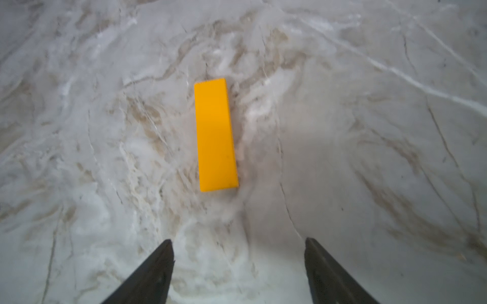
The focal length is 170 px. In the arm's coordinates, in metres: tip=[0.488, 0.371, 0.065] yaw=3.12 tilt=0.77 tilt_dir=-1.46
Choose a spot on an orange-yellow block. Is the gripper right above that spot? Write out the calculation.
Orange-yellow block: pixel (217, 165)
Where the gripper would land: (247, 236)
Gap right in the image ≈ -0.022 m
Gap up in the image ≈ 0.050 m
Image right, in the arm's axes = (cos(yaw), sin(yaw)) = (cos(3.12), sin(3.12)) = (-1.000, 0.022)
Image up, in the arm's axes = (-sin(yaw), cos(yaw)) = (-0.022, -1.000)
Move = gap right · image right + gap up · image up = -0.022 · (-1.000, 0.022) + 0.050 · (-0.022, -1.000) = (0.021, -0.050) m
Target = tip + move = (0.488, 0.371) + (0.021, -0.050) = (0.509, 0.321) m
Distance to move = √(0.021² + (-0.050)²) = 0.054 m
Lined up (within 0.02 m)? 0.054 ≥ 0.02, so no
